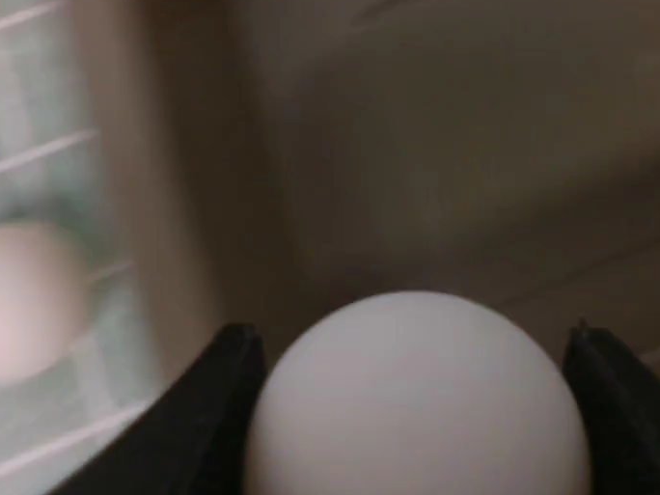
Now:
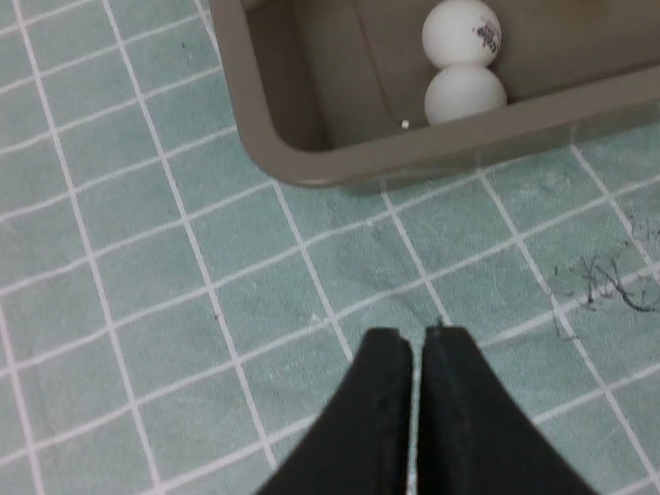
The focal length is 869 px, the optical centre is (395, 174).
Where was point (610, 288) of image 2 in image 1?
out of view
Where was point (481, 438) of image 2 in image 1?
on the gripper
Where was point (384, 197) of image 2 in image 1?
hidden
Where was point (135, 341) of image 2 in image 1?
out of view
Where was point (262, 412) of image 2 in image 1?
out of view
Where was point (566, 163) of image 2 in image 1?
hidden
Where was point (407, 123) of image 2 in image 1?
hidden
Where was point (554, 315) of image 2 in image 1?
out of view
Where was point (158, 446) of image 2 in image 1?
out of view
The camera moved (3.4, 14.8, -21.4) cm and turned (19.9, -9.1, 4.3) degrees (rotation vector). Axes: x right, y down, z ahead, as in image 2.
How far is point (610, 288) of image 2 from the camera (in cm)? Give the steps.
Same point in image 1: out of view, so can't triangulate
Estimated depth ≈ 39.0 cm
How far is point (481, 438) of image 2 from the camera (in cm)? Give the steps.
Same point in image 1: it moves with the camera, so can't triangulate
Estimated depth ≈ 8.5 cm
